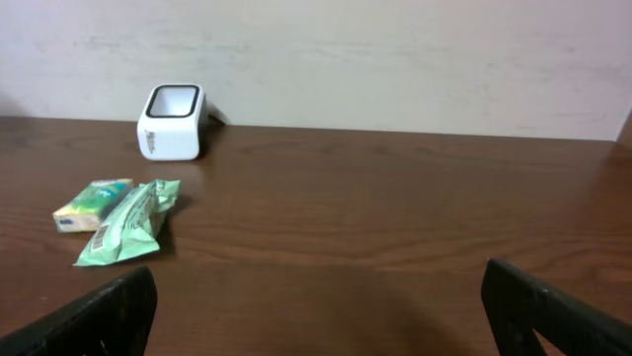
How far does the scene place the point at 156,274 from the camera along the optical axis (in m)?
0.302

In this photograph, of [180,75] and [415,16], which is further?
[180,75]

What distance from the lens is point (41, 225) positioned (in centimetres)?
35.5

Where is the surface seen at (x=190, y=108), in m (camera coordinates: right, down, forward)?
(-0.187, -0.104, 0.486)

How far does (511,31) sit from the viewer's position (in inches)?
19.41

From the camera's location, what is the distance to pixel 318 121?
0.591m

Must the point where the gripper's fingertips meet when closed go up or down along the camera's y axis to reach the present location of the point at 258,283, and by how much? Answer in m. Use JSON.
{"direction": "down", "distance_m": 0.063}

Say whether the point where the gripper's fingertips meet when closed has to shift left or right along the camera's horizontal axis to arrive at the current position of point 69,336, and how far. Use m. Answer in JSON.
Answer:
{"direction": "left", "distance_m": 0.048}

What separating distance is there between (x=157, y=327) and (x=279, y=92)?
0.417 metres

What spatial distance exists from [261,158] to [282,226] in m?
0.164

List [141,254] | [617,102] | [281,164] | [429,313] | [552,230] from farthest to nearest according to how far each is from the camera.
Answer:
[617,102]
[281,164]
[552,230]
[141,254]
[429,313]

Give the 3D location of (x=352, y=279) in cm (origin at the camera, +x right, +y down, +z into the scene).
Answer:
(3.7, 9.6, 30.1)

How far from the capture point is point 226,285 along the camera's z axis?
29.3 centimetres

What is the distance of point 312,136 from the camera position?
567mm

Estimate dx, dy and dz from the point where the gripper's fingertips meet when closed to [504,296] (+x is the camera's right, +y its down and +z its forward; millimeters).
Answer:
(51, -3, -10)

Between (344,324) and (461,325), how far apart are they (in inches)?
3.82

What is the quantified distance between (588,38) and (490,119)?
0.573ft

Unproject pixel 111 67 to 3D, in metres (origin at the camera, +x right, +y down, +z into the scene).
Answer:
(-0.357, -0.192, 0.561)

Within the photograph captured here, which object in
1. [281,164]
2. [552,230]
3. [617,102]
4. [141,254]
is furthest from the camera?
[617,102]

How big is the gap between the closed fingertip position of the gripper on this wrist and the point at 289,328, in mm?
185

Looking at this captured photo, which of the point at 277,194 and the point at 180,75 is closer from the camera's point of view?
the point at 277,194

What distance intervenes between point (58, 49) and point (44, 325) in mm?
670

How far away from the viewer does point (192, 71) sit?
21.93 inches

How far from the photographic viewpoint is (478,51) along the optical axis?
1.680ft

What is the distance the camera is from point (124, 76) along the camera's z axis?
568 mm
